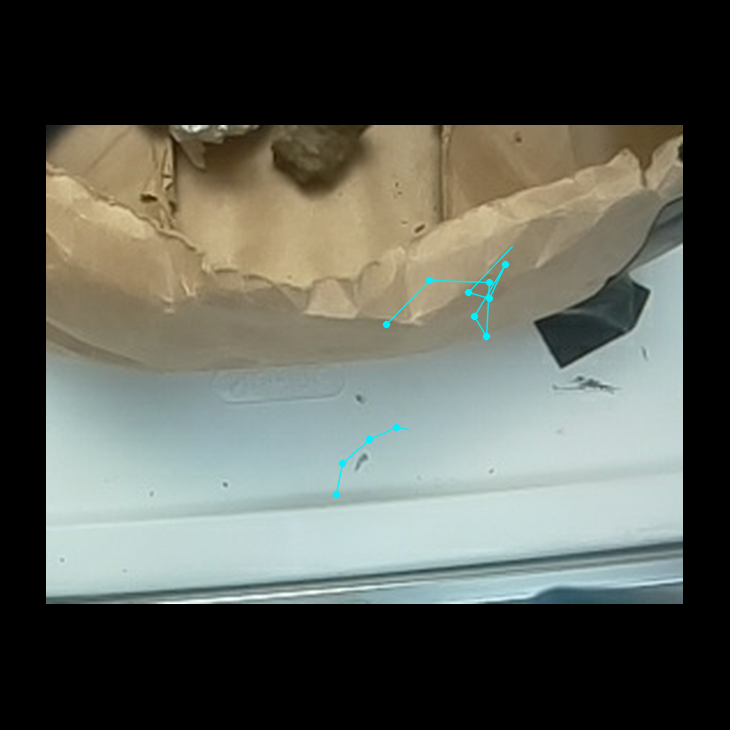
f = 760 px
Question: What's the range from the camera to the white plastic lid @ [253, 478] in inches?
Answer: ~11.0 inches.

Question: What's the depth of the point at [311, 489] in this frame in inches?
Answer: ~11.2 inches.

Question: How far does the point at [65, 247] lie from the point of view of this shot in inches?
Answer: ~6.3 inches.

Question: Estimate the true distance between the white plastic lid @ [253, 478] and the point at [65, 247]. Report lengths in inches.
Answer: ~5.5 inches.

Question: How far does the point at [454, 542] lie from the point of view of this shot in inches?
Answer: ~11.5 inches.

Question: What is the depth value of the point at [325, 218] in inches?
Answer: ~11.8 inches.

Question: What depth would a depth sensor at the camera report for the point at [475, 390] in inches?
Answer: ~11.8 inches.

